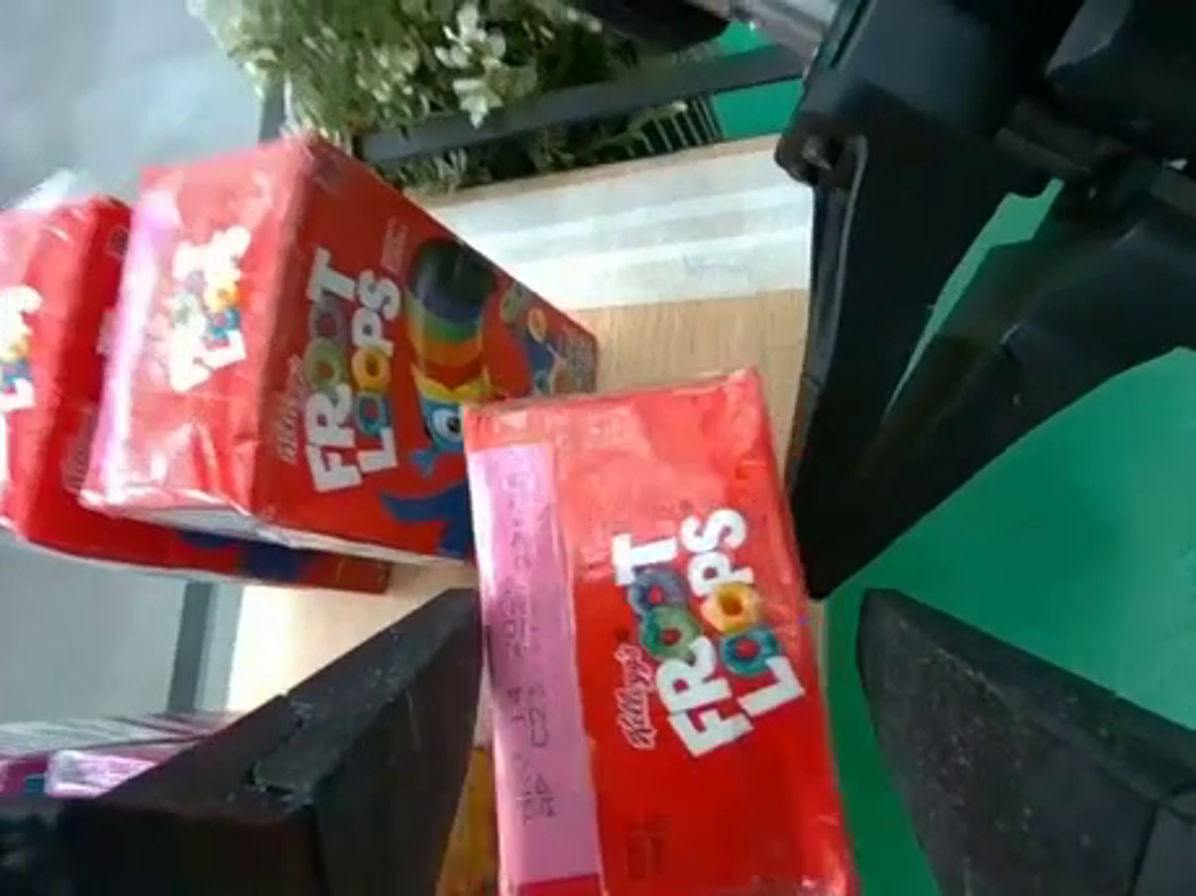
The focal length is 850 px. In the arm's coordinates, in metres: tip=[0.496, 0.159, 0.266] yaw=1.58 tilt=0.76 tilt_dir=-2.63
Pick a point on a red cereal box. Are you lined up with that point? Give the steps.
Red cereal box: pixel (668, 782)
Going straight down, the gripper lands at: (674, 623)
Error right in the image: about 0.000 m
Error up in the image: about -0.019 m
Image right, in the arm's axes = (cos(yaw), sin(yaw)) = (cos(1.58), sin(1.58)) = (-0.009, 1.000)
Image up, in the arm's axes = (-sin(yaw), cos(yaw)) = (-1.000, -0.009)
Move = error right * image right + error up * image up = 0.000 * (-0.009, 1.000) + (-0.019) * (-1.000, -0.009) = (0.019, 0.000) m
Goal = tip + move = (0.496, 0.159) + (0.019, 0.000) = (0.515, 0.159) m
Distance to move = sqrt(0.019^2 + 0.000^2) = 0.019 m
Lined up (within 0.02 m)? 0.019 < 0.02, so yes
